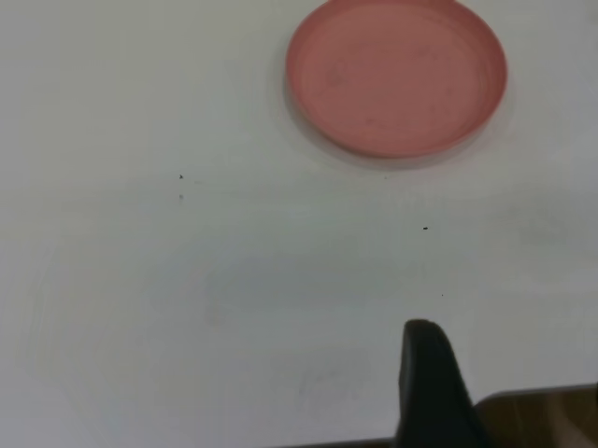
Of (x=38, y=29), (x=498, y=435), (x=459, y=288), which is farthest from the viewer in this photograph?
(x=38, y=29)

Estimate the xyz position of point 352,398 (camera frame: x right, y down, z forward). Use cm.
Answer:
(3.4, 12.1, 41.5)

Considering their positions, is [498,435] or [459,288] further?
[459,288]

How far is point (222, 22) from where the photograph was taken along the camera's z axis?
22.51 inches

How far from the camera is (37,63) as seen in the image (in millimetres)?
553

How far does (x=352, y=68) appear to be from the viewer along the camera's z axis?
541 millimetres

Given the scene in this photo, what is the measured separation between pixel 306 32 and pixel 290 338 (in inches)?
11.65

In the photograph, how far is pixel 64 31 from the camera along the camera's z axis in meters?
0.570

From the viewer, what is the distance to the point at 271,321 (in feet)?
1.444

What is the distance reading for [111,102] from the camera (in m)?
0.532

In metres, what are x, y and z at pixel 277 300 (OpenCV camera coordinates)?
(-0.022, 0.054, 0.448)

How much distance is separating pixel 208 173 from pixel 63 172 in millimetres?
126

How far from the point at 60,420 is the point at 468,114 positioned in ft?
1.357

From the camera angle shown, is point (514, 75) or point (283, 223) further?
point (514, 75)

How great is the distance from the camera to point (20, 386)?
0.422 metres

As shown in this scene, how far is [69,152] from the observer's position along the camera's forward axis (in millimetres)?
509

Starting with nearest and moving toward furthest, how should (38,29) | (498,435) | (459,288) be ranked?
(498,435)
(459,288)
(38,29)

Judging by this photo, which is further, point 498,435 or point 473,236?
point 473,236

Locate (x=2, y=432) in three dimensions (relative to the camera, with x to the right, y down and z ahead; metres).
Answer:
(-0.215, 0.143, 0.408)

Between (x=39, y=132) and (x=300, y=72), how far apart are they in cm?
24.2

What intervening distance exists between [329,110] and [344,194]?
0.284ft

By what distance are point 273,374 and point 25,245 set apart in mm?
230

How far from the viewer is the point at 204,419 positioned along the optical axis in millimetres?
410
